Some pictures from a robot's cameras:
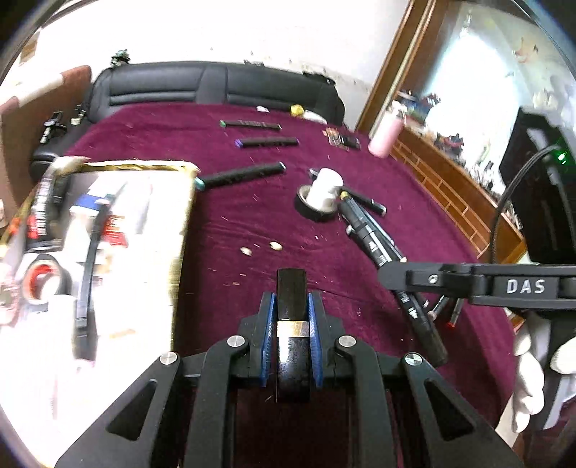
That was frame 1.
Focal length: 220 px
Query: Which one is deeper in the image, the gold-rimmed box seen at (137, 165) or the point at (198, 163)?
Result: the point at (198, 163)
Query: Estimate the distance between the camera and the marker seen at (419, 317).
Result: 142 mm
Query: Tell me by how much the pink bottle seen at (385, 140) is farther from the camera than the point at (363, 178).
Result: 120 mm
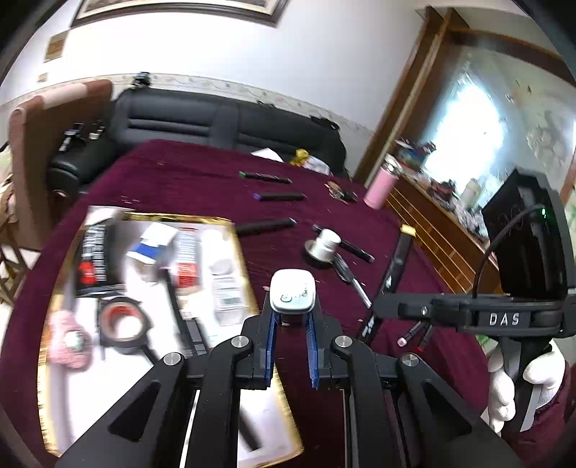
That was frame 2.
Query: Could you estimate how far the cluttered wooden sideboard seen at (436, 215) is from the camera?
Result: 1005 mm
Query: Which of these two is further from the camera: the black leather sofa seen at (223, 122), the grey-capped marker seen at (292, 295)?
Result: the black leather sofa
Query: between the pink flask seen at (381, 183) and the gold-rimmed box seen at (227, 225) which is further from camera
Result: the pink flask
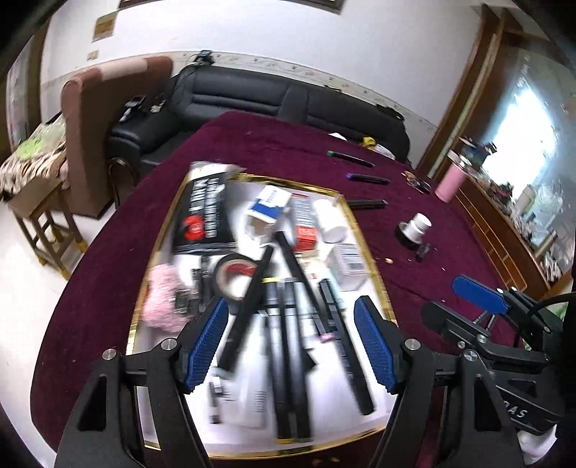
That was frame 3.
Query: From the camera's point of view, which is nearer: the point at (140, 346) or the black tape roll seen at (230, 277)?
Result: the point at (140, 346)
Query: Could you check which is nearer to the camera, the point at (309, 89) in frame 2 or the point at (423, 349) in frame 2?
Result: the point at (423, 349) in frame 2
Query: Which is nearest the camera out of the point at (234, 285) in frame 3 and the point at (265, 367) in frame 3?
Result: the point at (265, 367) in frame 3
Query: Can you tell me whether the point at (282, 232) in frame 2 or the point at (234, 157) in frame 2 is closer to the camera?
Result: the point at (282, 232) in frame 2
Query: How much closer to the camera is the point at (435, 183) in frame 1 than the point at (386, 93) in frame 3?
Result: 424 mm
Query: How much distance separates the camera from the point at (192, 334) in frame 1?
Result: 149 mm
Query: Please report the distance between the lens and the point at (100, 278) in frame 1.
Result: 129 mm
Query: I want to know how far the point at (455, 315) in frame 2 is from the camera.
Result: 94 mm
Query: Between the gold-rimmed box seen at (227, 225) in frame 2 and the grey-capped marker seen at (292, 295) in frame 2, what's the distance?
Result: 248 mm
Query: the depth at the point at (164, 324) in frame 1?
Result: 126 mm
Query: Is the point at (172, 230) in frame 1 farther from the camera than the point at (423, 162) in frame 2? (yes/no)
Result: no
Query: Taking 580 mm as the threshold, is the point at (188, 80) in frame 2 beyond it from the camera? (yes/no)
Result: yes
